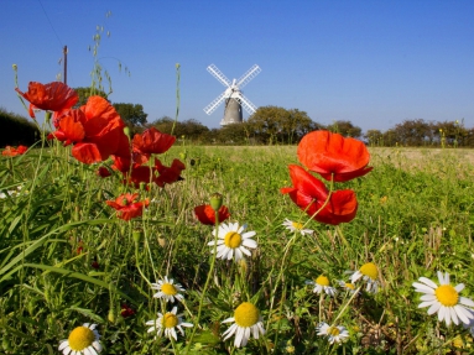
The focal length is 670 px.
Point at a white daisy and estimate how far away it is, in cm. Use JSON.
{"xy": [444, 299], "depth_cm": 47.8}
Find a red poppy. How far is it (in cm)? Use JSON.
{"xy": [93, 131], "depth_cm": 58.4}
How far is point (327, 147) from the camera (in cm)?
50.7
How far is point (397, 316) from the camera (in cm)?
65.7
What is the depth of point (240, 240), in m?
0.521
